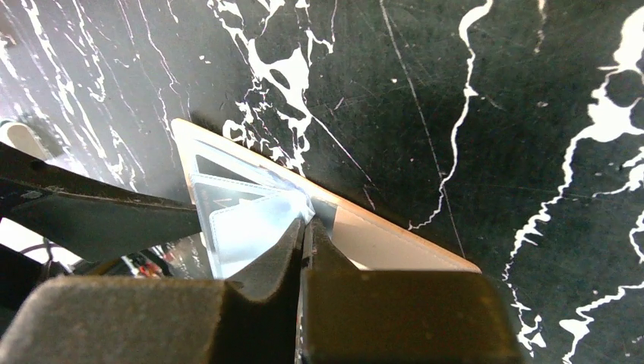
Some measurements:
Distance from the claw tips to the card holder @ x=395, y=244 is estimated at 4.3 cm.
